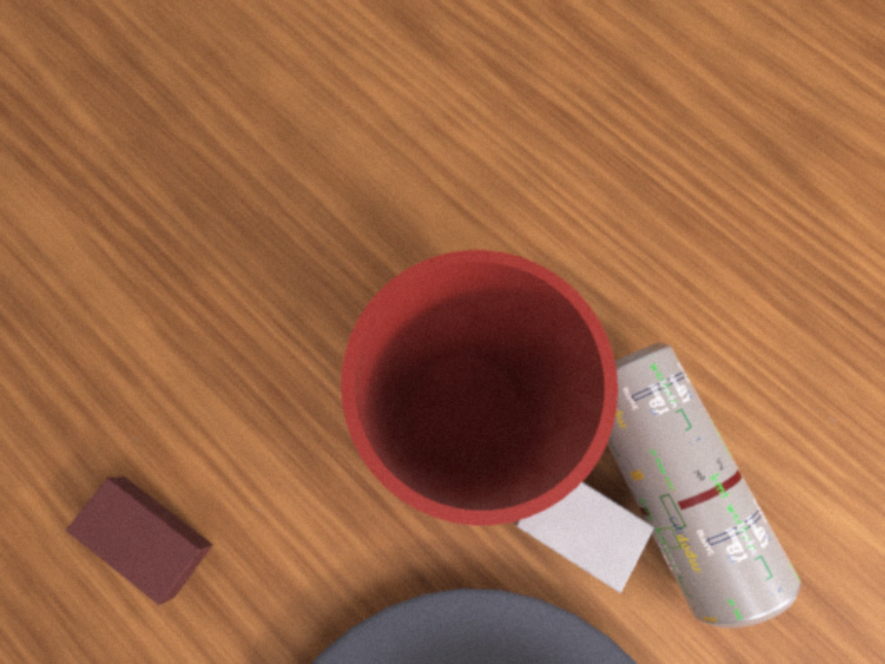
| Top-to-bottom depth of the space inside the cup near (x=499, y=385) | 5 inches |
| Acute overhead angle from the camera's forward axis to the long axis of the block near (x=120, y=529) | 57 deg |
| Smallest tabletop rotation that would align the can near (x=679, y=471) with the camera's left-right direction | 66 deg |
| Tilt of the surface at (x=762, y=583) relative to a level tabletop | 1 deg |
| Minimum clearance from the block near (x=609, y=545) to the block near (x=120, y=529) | 6 inches |
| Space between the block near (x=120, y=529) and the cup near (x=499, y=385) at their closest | 5 inches |
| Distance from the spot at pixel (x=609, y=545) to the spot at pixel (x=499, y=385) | 4 inches |
